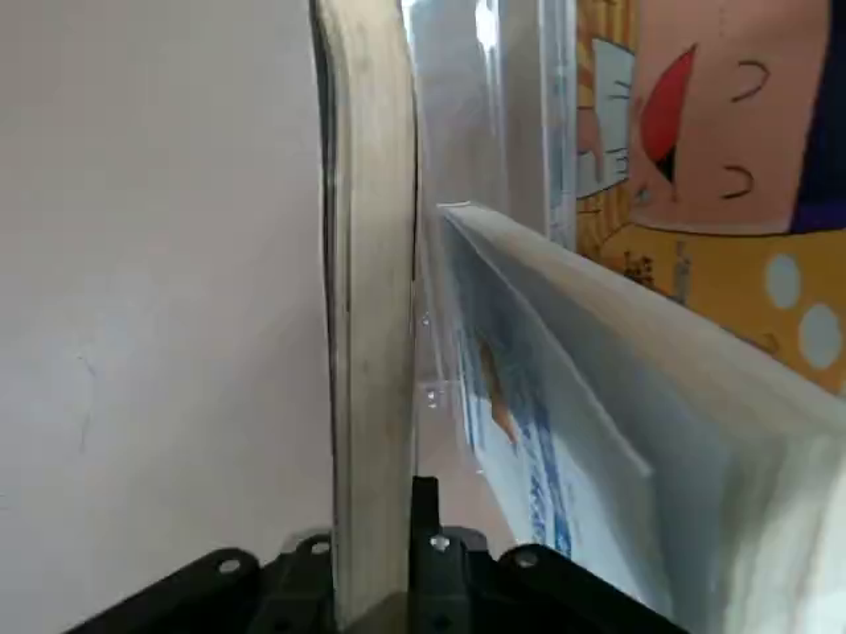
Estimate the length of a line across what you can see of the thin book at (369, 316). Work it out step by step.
Real span ≈ 1.4 cm
Edge pixels: (329, 318), (412, 314)
Apparent span = √((412 − 329)² + (318 − 314)²) = 83 px
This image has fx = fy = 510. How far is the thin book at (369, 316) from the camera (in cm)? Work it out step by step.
Distance = focal length × real span ÷ apparent span = 510 × 1.4 ÷ 83 = 8.6 cm
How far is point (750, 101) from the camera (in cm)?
10.5
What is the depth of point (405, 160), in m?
0.082
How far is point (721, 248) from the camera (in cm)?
11.9
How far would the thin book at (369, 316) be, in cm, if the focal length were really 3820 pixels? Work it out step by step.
Distance = focal length × real span ÷ apparent span = 3820 × 1.4 ÷ 83 = 64.4 cm
